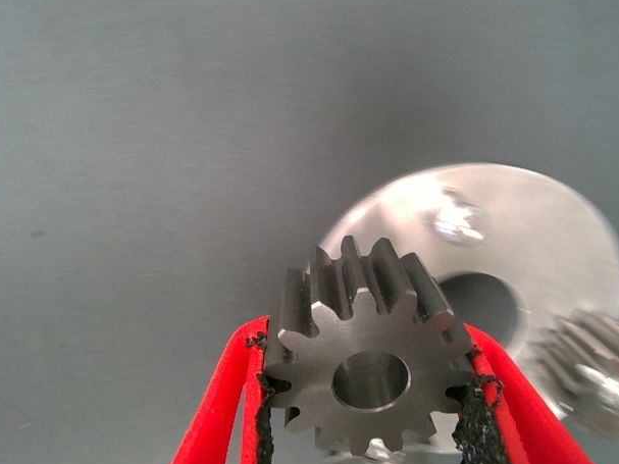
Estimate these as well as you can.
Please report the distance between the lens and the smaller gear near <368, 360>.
8.5 cm
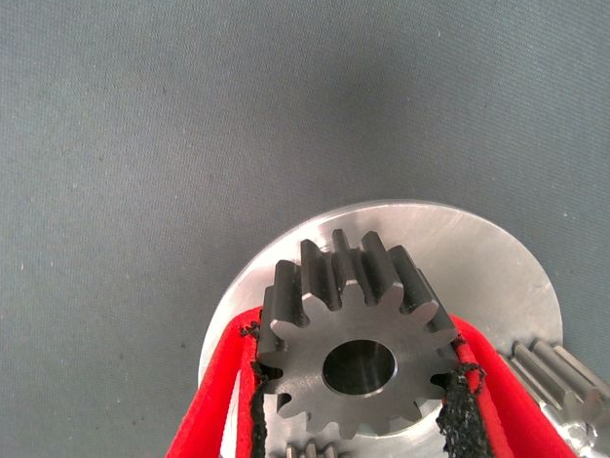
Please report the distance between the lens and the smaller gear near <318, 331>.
7.5 cm
